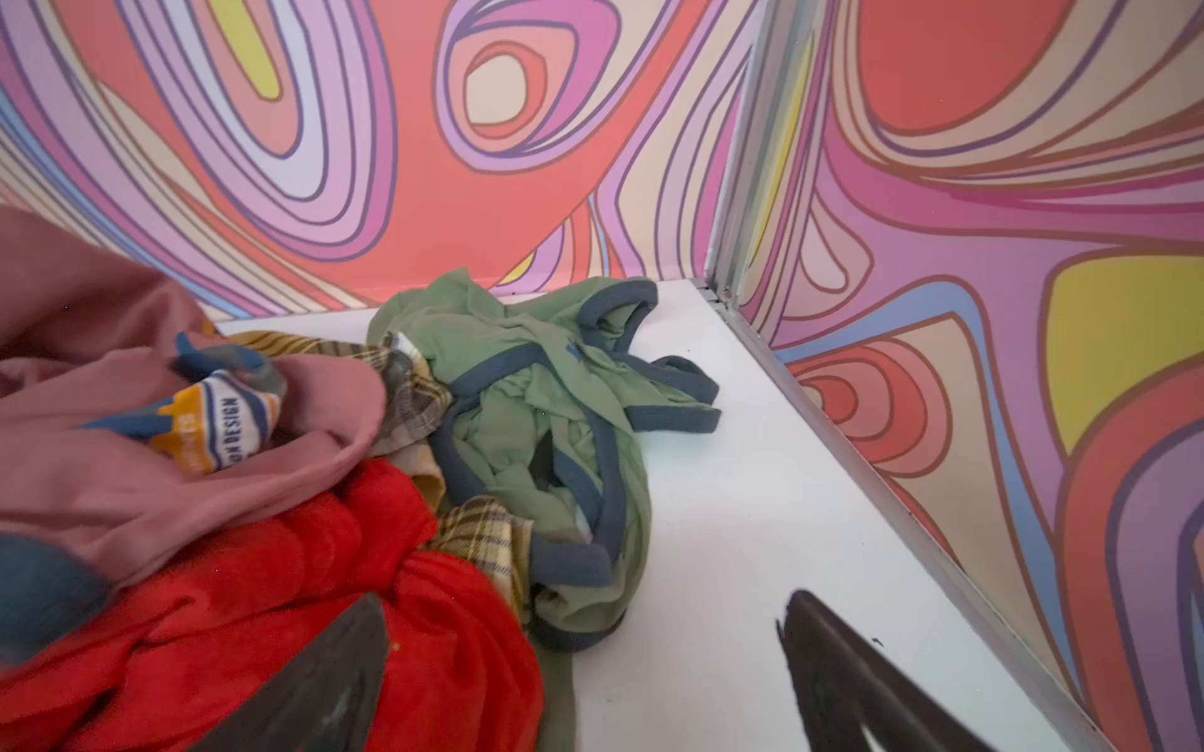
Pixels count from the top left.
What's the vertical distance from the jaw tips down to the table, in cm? 13.5
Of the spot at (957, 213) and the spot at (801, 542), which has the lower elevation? spot at (801, 542)
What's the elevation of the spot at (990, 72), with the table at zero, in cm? 21.1
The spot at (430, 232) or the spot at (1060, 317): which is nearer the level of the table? spot at (430, 232)
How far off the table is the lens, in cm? 23.4
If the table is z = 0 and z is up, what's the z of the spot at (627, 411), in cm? 2.4
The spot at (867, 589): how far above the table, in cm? 0.0
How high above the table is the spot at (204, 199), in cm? 9.3
